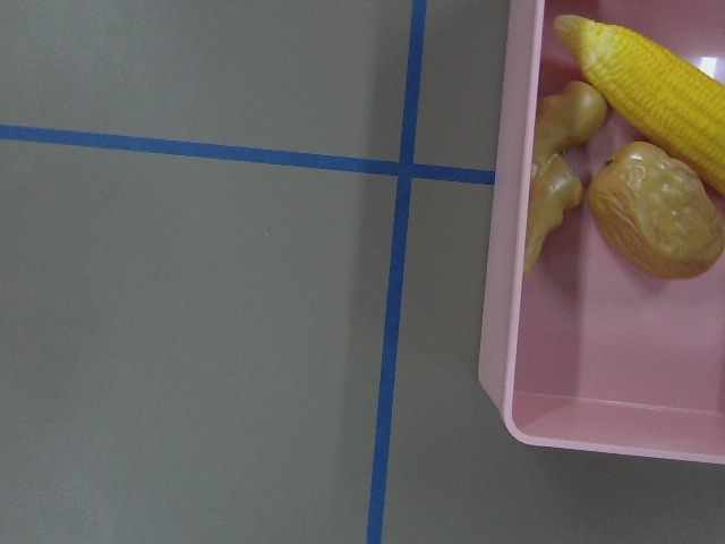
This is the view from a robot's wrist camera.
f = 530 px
In this picture, how far from the camera is the surface at <167, 26>? Use inches.
Answer: 14.7in
Where along the depth axis is the surface at <41, 133>, counting from the camera? Use inches.
Answer: 14.5in
Is the camera more than 7in away from the surface at <403, 115>? Yes or no?
Answer: yes
depth from camera for the surface at <190, 282>
Use inches.
Answer: 14.3in
Estimate how far from the lens the surface at <399, 331> is. Use inches.
Answer: 14.3in
